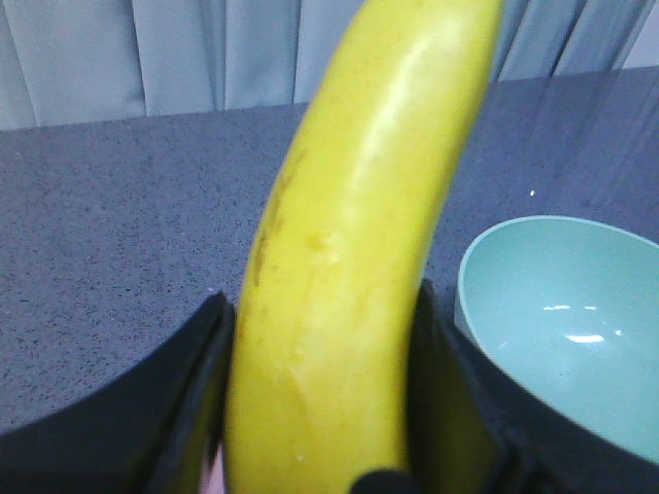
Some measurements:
Quick one: the bright yellow banana at (350, 258) nearer the lens than the spot at pixel (279, 140)? True or false? -> True
How far back from the lens is the spot at pixel (349, 240)? -> 9.6 centimeters
How much is the distance from the bright yellow banana at (350, 258) to the pale green bowl at (561, 319)? -> 36.2 centimeters
